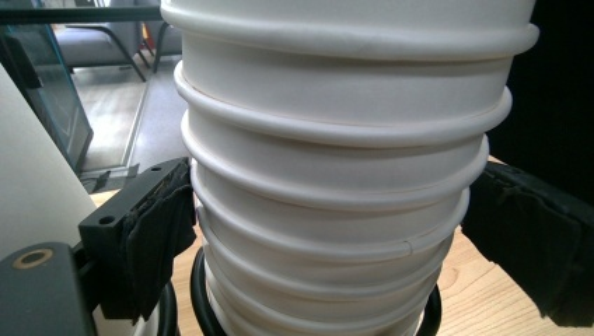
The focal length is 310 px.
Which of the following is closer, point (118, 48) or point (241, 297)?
point (241, 297)

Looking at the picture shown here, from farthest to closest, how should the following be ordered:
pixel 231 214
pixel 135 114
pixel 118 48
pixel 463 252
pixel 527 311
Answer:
1. pixel 118 48
2. pixel 135 114
3. pixel 463 252
4. pixel 527 311
5. pixel 231 214

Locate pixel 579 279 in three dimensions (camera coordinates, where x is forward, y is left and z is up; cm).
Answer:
(6.5, -6.1, -2.4)

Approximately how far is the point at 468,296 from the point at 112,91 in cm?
309.7

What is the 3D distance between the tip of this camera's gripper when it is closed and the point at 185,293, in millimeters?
213

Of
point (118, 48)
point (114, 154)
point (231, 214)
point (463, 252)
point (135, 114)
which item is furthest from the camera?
point (118, 48)

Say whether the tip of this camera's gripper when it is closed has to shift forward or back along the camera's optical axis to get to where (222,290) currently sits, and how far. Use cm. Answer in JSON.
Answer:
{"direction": "back", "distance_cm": 3.1}

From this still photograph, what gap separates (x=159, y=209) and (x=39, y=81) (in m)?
1.45

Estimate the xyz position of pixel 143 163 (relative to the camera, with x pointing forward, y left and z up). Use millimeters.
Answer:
(1682, 851, 28)

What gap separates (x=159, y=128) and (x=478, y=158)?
223.9 cm

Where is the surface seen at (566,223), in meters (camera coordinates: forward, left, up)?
(0.065, -0.059, -0.012)

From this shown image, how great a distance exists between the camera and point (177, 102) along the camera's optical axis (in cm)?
246.1

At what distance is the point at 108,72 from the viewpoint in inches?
124.82

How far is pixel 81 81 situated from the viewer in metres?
2.89

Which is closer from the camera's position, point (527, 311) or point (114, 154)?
point (527, 311)

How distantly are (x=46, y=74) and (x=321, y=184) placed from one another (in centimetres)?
176.8

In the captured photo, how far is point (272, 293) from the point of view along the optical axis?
0.227ft

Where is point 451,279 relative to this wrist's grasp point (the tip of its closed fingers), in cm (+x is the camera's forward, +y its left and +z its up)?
(16.4, -13.3, -9.5)

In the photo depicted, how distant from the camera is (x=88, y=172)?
1.59m

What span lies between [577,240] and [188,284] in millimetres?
277

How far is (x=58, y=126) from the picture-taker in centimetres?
137.1

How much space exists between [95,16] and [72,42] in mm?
2186

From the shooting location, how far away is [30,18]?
32.10 inches

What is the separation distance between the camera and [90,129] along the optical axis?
1786 mm

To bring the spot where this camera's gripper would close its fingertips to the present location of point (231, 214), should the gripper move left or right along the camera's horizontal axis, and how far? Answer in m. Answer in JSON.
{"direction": "left", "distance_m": 0.023}

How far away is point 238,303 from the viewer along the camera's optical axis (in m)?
0.08

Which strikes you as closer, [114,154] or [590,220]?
[590,220]
